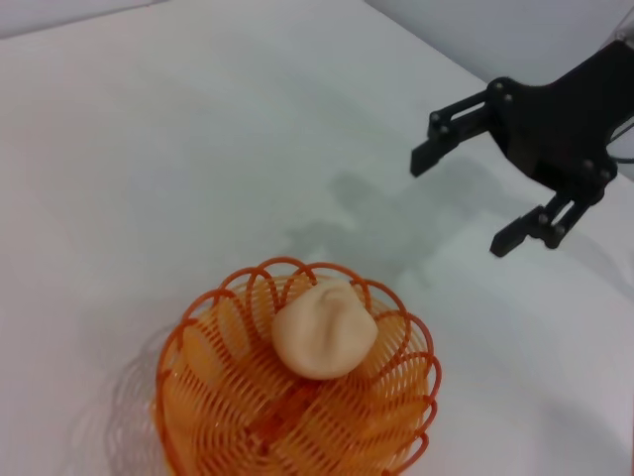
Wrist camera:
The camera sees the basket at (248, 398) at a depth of 13.6 inches.
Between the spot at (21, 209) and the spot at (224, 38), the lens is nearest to the spot at (21, 209).
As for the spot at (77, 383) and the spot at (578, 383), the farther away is the spot at (578, 383).
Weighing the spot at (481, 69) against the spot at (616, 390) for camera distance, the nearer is the spot at (616, 390).
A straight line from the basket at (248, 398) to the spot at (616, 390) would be 13.2 inches long.
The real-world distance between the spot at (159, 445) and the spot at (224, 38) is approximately 18.0 inches.
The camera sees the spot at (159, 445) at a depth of 12.0 inches.
